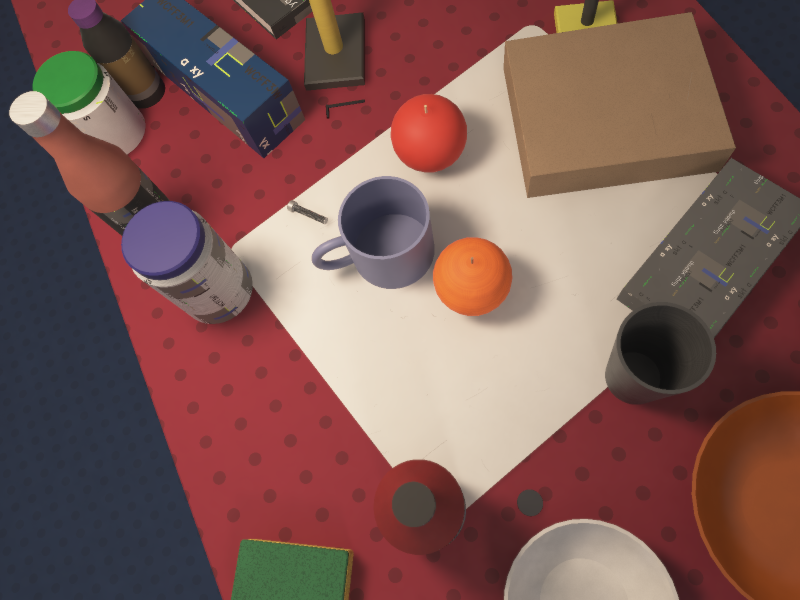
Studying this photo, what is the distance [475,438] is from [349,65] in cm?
44.4

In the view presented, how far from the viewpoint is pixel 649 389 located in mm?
481

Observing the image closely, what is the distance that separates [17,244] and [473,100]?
1.388 m

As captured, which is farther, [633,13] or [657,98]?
[633,13]

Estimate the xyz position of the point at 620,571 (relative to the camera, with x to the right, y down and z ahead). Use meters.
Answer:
(0.185, 0.228, 0.532)

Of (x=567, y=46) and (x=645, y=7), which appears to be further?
(x=645, y=7)

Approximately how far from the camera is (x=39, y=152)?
1699mm

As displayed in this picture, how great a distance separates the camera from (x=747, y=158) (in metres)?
0.653

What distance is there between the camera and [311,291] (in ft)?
2.152

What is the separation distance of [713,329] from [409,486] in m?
0.317

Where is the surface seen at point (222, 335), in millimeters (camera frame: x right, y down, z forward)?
(-183, 37, 653)

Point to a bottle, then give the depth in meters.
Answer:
[117,53], 0.682 meters

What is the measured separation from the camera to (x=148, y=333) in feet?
2.176

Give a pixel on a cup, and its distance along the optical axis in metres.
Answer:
(659,353), 0.571 metres

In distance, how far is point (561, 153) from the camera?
24.62 inches

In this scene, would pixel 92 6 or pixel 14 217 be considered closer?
pixel 92 6

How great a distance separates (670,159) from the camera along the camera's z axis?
0.616 metres

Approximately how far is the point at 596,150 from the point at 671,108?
88 mm

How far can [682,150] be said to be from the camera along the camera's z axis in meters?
0.612
